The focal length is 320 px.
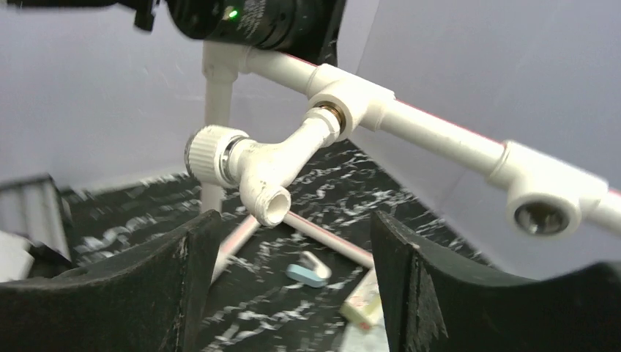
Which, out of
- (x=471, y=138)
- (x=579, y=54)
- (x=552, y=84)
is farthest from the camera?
(x=552, y=84)

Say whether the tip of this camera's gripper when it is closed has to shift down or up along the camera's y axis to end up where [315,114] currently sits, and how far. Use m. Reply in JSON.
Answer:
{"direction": "up", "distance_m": 0.060}

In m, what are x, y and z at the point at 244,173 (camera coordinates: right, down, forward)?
(-0.035, -0.003, 0.168)

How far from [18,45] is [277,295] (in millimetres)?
532

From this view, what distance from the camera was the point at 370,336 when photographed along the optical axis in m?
0.50

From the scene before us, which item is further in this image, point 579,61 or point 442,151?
point 579,61

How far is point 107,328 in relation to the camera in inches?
2.55

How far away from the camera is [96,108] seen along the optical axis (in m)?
0.56

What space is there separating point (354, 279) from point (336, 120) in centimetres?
43.3

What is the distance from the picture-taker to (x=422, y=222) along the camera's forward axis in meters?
0.74

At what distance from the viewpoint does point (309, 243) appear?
0.62 metres

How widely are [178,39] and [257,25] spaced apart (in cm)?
44.0

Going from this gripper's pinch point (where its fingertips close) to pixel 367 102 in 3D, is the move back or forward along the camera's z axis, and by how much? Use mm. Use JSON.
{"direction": "forward", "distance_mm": 82}

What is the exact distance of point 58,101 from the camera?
522 mm

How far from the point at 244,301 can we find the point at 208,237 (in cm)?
41.2

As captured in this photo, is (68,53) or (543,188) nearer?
(543,188)

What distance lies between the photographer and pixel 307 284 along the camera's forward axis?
1.798ft

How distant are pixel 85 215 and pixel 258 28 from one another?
52.5 cm

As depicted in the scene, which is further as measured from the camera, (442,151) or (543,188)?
(442,151)

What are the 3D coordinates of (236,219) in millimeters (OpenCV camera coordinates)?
(-147, 79, 625)

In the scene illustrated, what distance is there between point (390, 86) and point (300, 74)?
0.62 m

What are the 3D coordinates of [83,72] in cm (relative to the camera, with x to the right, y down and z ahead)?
(-37.5, -17.5, 51.8)

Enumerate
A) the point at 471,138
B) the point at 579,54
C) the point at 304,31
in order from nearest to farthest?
the point at 471,138, the point at 304,31, the point at 579,54

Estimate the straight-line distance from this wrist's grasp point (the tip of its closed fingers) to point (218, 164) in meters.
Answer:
0.06

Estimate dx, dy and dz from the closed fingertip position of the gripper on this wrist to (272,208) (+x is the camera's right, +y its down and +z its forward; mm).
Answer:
(-11, -4, 3)

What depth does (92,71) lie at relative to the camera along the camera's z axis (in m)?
0.52

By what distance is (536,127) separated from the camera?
584 millimetres
